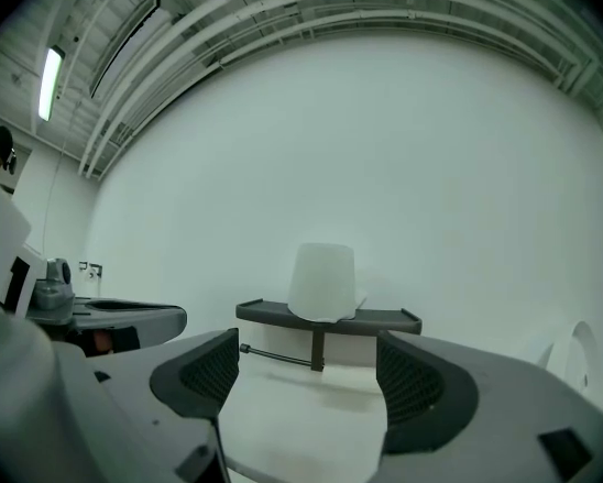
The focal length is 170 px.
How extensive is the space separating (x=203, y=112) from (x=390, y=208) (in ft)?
3.917

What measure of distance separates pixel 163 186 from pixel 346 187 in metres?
0.890

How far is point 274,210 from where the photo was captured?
1.444 ft

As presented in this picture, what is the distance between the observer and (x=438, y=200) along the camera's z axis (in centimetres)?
31.8

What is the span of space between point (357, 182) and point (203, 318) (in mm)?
582

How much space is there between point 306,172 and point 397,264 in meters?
0.328

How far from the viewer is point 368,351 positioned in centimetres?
25.4

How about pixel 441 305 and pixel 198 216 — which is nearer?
pixel 441 305

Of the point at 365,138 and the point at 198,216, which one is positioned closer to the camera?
the point at 365,138

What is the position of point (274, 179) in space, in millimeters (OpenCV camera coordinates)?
(-79, -180, 468)

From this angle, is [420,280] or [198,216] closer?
[420,280]

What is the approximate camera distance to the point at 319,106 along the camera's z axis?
0.502m

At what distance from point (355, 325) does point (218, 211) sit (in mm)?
506

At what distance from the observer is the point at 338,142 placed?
43.7cm

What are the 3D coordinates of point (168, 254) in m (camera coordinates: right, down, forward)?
(-0.520, 0.048, 0.552)

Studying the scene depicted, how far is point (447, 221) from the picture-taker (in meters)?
0.301

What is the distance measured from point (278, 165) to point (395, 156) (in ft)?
1.078

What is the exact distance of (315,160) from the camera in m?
0.443

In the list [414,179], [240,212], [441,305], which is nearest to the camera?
[441,305]

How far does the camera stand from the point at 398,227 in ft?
1.096

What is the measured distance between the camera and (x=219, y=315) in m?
0.419

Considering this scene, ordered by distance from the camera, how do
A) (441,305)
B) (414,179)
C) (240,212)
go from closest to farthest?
(441,305) < (414,179) < (240,212)

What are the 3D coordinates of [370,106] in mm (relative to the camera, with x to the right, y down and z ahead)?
(224, -448, 440)
